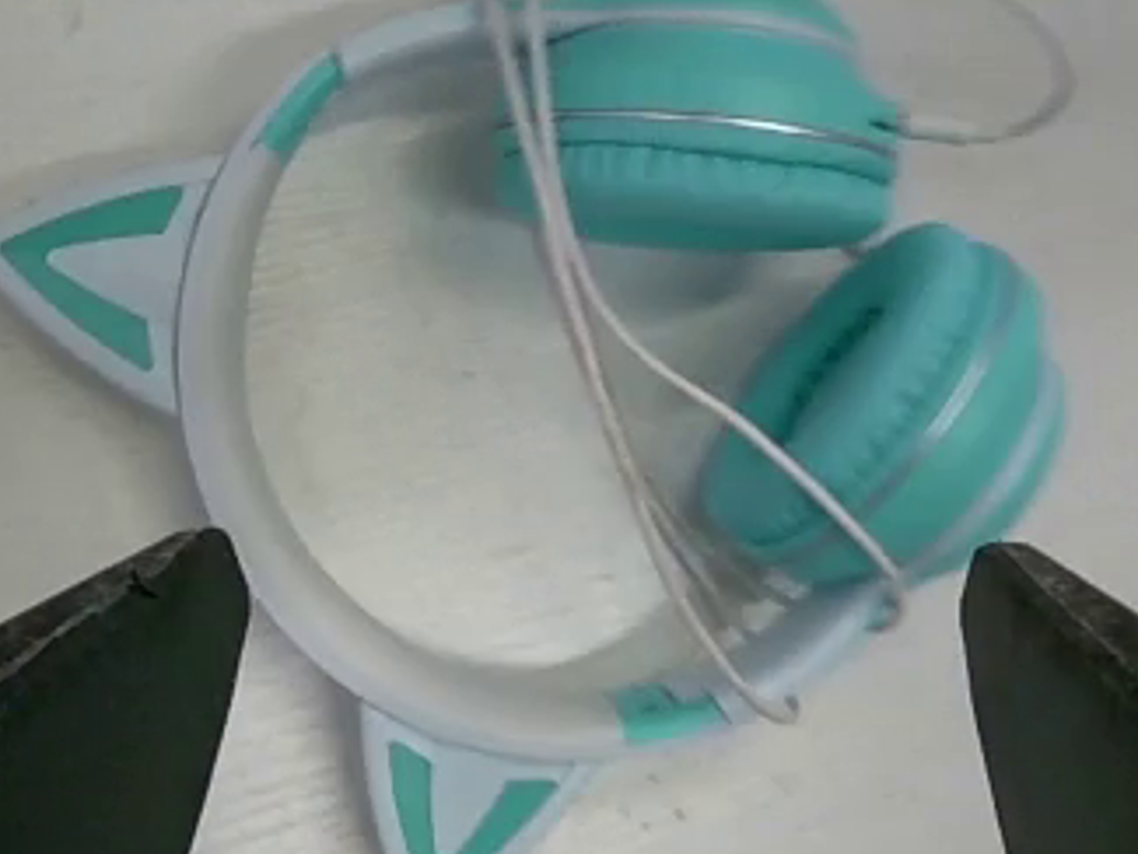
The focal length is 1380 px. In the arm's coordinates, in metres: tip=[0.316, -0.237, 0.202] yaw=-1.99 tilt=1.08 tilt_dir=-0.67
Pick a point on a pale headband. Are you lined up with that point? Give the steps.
Pale headband: pixel (218, 386)
Spot straight below the gripper: (310, 586)
Gap right in the image ≈ -0.021 m
Gap up in the image ≈ 0.042 m
Image right, in the arm's axes = (cos(yaw), sin(yaw)) = (cos(-1.99), sin(-1.99)) = (-0.407, -0.913)
Image up, in the arm's axes = (-sin(yaw), cos(yaw)) = (0.913, -0.407)
Move = gap right × image right + gap up × image up = -0.021 × (-0.407, -0.913) + 0.042 × (0.913, -0.407) = (0.047, 0.002) m
Goal = tip + move = (0.316, -0.237) + (0.047, 0.002) = (0.363, -0.235) m
Distance to move = √(0.047² + 0.002²) = 0.047 m
Lined up (within 0.02 m)? 0.047 ≥ 0.02, so no
